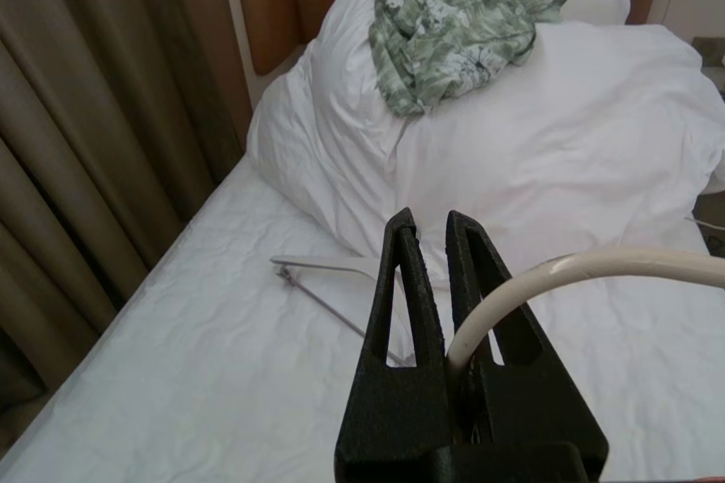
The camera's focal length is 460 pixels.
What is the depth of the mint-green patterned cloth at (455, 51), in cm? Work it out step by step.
True size ≈ 29.4 cm
Edges: (372, 51), (530, 51)
Size in pixels = 530 − 372 = 158 px
Depth = focal length × true size / size in pixels = 460 × 29.4 / 158 = 85.6 cm
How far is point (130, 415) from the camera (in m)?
0.746
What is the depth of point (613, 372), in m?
0.765
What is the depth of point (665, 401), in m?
0.720
